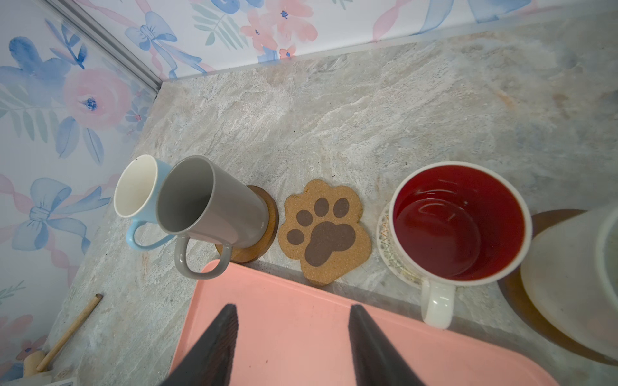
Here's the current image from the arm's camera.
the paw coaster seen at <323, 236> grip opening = 11 cm
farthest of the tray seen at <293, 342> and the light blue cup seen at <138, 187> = the light blue cup
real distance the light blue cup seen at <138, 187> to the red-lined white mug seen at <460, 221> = 41 cm
